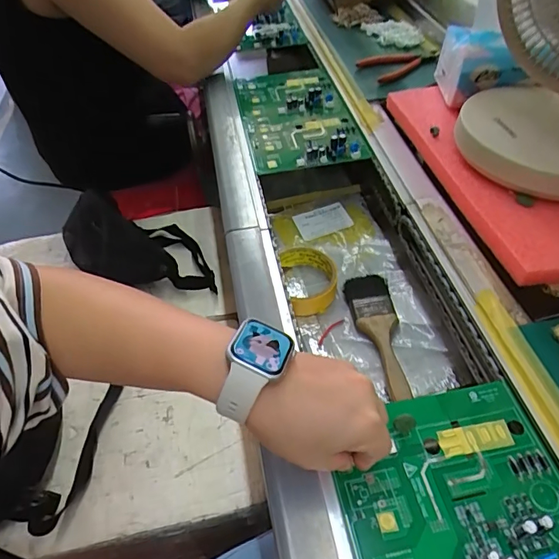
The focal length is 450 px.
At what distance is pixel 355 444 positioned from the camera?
0.912 ft

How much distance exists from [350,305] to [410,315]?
0.070 m

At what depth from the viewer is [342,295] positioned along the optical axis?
55.3 cm

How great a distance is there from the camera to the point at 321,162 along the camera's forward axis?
61.7 cm

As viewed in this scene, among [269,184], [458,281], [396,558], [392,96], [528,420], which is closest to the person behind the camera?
[396,558]

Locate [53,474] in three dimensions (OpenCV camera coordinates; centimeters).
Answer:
(-28.5, 24.6, 56.9)

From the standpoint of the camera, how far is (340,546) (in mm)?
296

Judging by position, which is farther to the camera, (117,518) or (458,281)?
(117,518)

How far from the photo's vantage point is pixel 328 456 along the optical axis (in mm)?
283

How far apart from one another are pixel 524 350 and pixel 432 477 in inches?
5.24

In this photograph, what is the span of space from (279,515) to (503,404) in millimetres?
198

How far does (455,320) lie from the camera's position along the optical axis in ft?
1.462

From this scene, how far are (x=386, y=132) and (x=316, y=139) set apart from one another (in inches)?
3.92

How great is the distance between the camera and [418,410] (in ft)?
1.195

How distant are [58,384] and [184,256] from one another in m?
0.508

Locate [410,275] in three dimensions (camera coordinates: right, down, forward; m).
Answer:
(0.163, -0.005, 0.561)

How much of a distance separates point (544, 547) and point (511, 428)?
0.083 m

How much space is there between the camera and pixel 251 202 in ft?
1.788

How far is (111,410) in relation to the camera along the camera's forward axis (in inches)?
24.56

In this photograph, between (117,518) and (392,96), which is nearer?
(117,518)

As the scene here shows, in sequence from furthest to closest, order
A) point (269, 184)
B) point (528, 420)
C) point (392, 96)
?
1. point (269, 184)
2. point (392, 96)
3. point (528, 420)

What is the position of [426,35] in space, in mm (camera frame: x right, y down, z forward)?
(276, -459, 849)

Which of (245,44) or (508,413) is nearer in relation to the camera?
(508,413)
